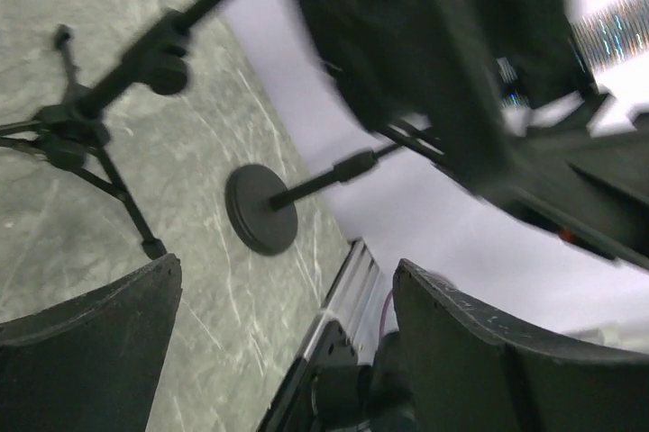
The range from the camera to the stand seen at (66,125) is 22.1 centimeters.
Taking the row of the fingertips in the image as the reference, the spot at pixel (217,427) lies below it.
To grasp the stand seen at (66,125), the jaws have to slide left.
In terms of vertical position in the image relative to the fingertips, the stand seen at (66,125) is further up.
